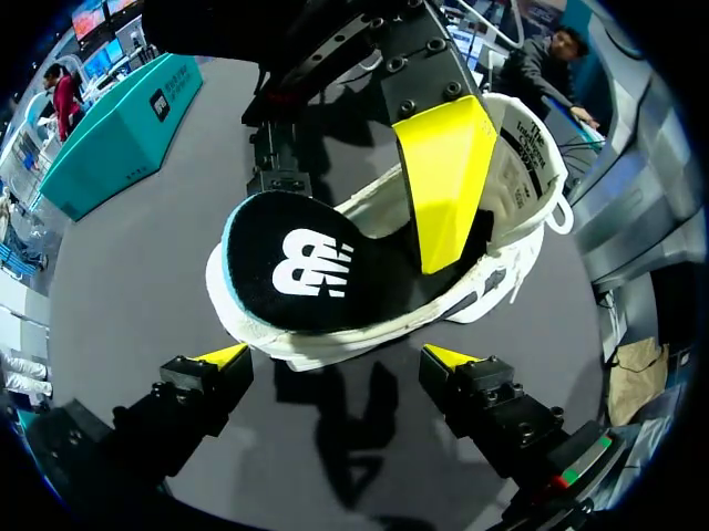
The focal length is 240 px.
Looking at this photo, is pixel x=430, y=387 farther from the camera than pixel x=176, y=247? (yes/no)
Answer:
no
Looking at this photo, is pixel x=173, y=336 farther from the camera than pixel x=427, y=450? (yes/no)
Answer:
yes
So how far away from us is pixel x=521, y=372 in this picture in meters? Number only.
Answer:
0.170
